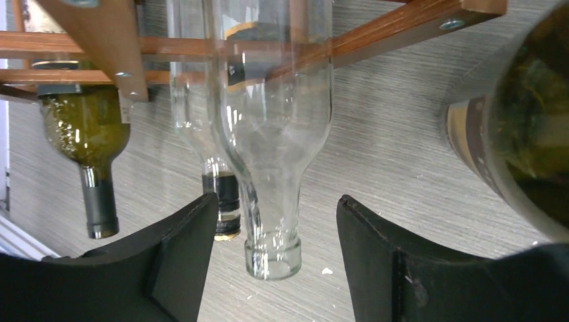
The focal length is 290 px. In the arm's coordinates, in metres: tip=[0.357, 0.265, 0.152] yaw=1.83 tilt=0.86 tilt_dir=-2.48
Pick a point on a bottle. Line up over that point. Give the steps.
Bottle: pixel (86, 119)
Spot straight below the gripper: (275, 199)
Gap right in the image ≈ -0.211 m
Gap up in the image ≈ 0.047 m
Image right, in the arm's axes = (cos(yaw), sin(yaw)) = (cos(1.83), sin(1.83)) = (-0.256, 0.967)
Image up, in the arm's axes = (-sin(yaw), cos(yaw)) = (-0.967, -0.256)
Move = gap right × image right + gap up × image up = -0.211 × (-0.256, 0.967) + 0.047 × (-0.967, -0.256) = (0.009, -0.216) m
Goal = tip + move = (0.357, 0.265) + (0.009, -0.216) = (0.366, 0.049) m
Length of the move = √(0.009² + (-0.216)²) = 0.216 m
Already lined up (within 0.02 m)? 0.216 ≥ 0.02, so no
